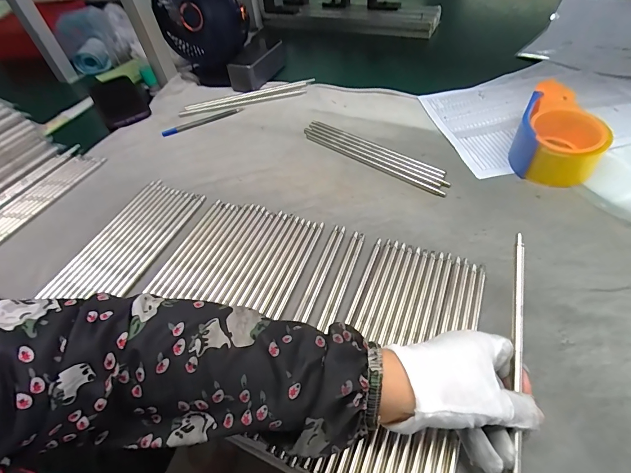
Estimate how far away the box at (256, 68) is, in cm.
66.4
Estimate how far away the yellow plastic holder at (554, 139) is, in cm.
43.3
